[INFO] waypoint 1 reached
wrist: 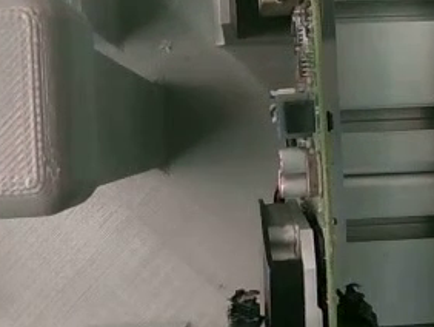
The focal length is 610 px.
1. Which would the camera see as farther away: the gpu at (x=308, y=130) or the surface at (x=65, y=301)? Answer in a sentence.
When the gpu at (x=308, y=130) and the surface at (x=65, y=301) are compared by camera distance, the farther is the surface at (x=65, y=301).
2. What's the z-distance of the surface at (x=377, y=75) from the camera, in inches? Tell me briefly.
The depth of the surface at (x=377, y=75) is 8.5 inches.
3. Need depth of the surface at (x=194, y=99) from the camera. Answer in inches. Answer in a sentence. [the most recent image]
The estimated depth of the surface at (x=194, y=99) from the camera is 8.5 inches.
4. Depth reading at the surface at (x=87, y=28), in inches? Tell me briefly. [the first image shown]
The surface at (x=87, y=28) sits 3.4 inches from the camera.
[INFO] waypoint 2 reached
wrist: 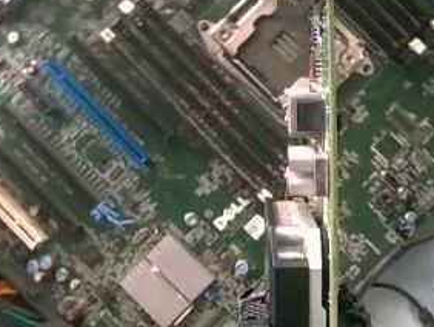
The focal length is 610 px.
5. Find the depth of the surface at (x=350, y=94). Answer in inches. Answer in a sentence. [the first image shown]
The z-distance from the camera to the surface at (x=350, y=94) is 8.5 inches.
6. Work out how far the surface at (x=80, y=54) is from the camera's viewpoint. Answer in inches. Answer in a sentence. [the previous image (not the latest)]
The estimated depth of the surface at (x=80, y=54) from the camera is 3.2 inches.
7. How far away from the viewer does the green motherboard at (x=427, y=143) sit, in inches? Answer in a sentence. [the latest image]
The distance between the lens and the green motherboard at (x=427, y=143) is 15.1 inches.
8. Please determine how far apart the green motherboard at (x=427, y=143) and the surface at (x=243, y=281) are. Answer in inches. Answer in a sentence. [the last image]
The actual distance between the green motherboard at (x=427, y=143) and the surface at (x=243, y=281) is close to 5.8 inches.
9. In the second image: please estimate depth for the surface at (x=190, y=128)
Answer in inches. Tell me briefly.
The surface at (x=190, y=128) is at a depth of 15.5 inches.
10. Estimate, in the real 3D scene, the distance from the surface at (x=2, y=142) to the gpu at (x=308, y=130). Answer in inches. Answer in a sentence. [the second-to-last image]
Measured point to point, the surface at (x=2, y=142) and the gpu at (x=308, y=130) are 3.2 inches apart.
